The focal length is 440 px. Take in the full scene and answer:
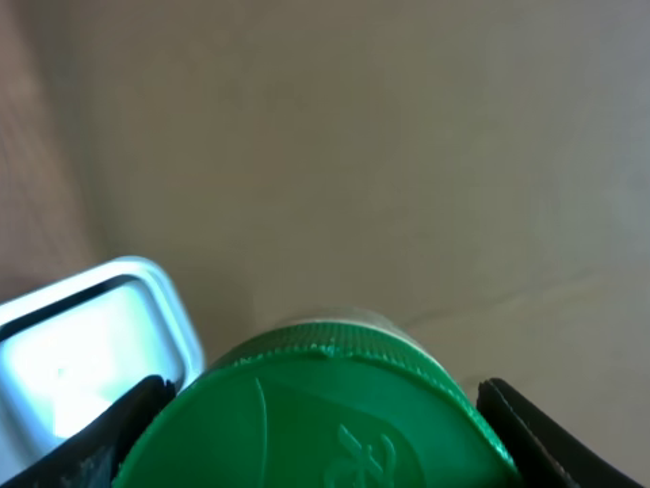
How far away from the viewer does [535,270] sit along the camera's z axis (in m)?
0.240

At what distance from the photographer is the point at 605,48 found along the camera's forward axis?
218 mm

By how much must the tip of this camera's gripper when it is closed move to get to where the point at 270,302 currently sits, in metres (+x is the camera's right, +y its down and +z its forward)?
(-0.039, 0.006, 0.205)

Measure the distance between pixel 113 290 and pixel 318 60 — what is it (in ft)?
0.591

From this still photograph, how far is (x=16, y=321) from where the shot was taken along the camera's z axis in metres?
0.195

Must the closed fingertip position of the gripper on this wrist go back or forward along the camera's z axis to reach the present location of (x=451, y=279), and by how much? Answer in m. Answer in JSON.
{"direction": "forward", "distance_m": 0.162}

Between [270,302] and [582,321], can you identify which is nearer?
[582,321]

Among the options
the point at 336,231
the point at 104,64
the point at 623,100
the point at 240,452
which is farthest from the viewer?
the point at 104,64

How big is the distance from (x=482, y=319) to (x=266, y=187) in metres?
0.159

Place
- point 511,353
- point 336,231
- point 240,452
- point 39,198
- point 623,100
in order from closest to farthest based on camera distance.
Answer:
point 240,452
point 623,100
point 511,353
point 336,231
point 39,198

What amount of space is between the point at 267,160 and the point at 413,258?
0.378 ft

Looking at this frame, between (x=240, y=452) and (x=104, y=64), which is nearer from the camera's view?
(x=240, y=452)

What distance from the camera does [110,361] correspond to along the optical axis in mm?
220

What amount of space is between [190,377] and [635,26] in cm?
29.7

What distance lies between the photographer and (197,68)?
12.02 inches

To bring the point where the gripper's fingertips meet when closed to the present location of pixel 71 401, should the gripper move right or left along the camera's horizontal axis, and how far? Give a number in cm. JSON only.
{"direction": "left", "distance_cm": 11.8}

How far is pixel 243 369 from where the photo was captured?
0.216 feet

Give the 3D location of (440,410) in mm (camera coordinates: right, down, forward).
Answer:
(17, 25, 65)

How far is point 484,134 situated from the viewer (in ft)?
0.797

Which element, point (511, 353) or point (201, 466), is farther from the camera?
point (511, 353)

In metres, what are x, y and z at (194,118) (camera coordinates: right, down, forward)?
(-0.091, -0.088, 0.310)

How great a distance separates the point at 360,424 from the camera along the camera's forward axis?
0.214 feet

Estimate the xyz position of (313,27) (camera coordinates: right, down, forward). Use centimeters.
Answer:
(-0.7, -13.5, 27.4)

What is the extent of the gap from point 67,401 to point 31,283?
0.114 metres

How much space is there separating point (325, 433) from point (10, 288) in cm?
27.8

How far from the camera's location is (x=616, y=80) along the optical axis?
0.714 feet

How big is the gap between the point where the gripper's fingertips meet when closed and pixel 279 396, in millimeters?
33
